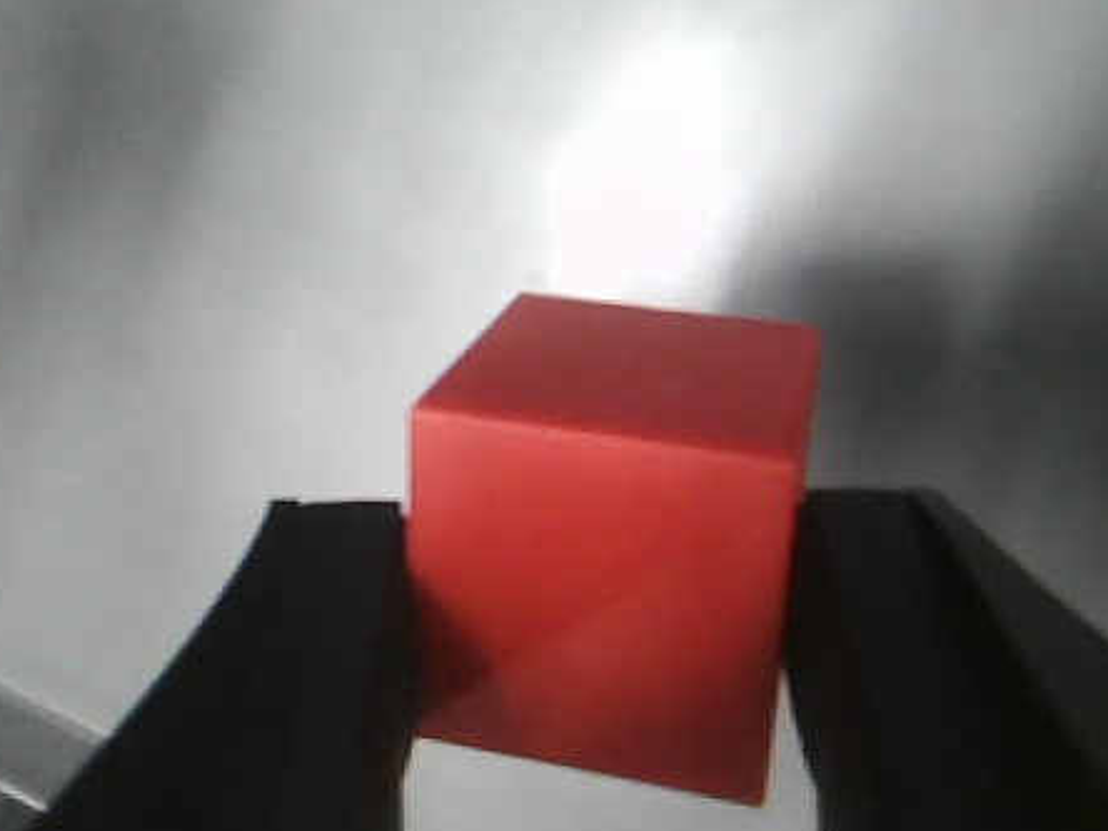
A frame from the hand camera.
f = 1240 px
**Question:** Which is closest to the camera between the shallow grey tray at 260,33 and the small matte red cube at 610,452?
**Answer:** small matte red cube

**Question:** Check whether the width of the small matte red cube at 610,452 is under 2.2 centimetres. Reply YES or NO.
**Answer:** NO.

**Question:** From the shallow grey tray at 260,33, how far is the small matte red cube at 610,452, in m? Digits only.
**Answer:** 0.159

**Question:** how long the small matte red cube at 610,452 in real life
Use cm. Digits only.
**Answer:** 4.7

